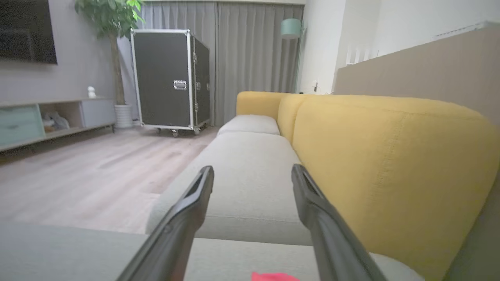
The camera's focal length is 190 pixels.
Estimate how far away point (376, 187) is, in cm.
45.1
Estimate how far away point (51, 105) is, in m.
2.036
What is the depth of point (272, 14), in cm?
300.0
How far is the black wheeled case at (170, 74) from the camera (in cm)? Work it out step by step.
Actual span ≈ 117.5 cm
Edge pixels: (170, 29), (172, 131)
Span in the image = √((172 − 170)² + (131 − 29)²) = 102 px
Distance = focal length × actual span / span in the image = 190 × 117.5 / 102 = 218.9 cm
